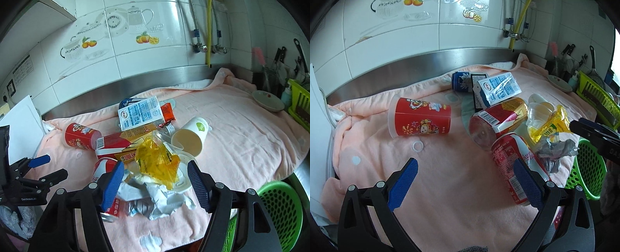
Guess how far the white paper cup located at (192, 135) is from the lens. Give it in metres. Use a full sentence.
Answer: From the viewpoint of this photo, the white paper cup located at (192, 135) is 0.214 meters away.
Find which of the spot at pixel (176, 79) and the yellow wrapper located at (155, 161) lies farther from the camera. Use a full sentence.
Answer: Measured from the camera, the farther of the spot at pixel (176, 79) and the yellow wrapper located at (155, 161) is the spot at pixel (176, 79).
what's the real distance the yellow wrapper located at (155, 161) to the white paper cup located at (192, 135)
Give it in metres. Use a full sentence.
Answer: The yellow wrapper located at (155, 161) and the white paper cup located at (192, 135) sit about 0.102 meters from each other.
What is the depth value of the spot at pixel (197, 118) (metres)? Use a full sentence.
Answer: The spot at pixel (197, 118) appears at a camera distance of 0.267 meters.
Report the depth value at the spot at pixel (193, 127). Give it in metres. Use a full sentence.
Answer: Seen from the camera, the spot at pixel (193, 127) lies at a depth of 0.223 meters.
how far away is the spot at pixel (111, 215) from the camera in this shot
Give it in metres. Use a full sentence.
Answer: The spot at pixel (111, 215) appears at a camera distance of 0.133 meters.
